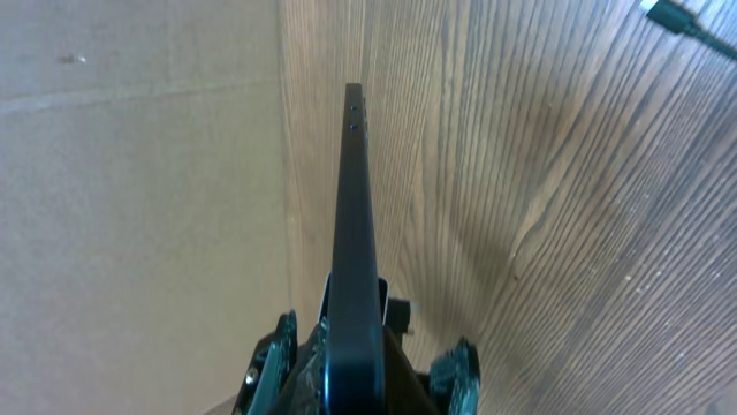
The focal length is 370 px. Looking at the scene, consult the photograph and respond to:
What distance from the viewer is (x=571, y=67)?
252 mm

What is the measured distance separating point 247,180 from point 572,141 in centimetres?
43.5

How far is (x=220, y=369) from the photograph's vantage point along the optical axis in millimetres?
708

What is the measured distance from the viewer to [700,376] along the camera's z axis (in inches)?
10.19

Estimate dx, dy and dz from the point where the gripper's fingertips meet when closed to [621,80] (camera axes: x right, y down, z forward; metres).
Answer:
(0.162, -0.114, 0.139)

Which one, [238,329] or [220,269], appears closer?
[220,269]

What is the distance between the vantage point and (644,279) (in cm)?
26.4

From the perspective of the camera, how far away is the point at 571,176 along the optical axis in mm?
277

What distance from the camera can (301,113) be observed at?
0.51m

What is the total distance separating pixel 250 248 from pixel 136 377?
0.26m

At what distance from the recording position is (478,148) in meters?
0.33

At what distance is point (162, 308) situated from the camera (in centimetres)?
55.4

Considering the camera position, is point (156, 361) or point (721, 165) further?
point (156, 361)

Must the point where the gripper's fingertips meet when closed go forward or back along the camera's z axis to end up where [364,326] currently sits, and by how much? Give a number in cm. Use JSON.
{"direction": "back", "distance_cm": 2.7}

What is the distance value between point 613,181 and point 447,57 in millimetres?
162

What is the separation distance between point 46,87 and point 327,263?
404 millimetres

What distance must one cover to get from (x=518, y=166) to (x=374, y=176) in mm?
179

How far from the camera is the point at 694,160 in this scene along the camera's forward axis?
0.22 metres

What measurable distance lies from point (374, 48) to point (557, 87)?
7.26 inches

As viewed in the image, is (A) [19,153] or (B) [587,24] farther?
(A) [19,153]

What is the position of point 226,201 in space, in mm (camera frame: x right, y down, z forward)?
(-204, -7, 549)

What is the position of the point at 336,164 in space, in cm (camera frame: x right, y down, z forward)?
(-3.7, -5.5, 49.1)

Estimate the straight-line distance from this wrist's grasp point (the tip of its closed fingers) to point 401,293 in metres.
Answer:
0.40

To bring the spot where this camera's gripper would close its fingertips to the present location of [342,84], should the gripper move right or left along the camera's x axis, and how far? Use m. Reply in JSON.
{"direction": "left", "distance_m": 0.026}

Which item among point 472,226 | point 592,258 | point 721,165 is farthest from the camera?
point 472,226

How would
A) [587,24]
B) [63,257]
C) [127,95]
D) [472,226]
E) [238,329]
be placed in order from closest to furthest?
[587,24], [472,226], [127,95], [63,257], [238,329]

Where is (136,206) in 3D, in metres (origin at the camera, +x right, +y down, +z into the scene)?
(-0.285, 0.001, 0.462)
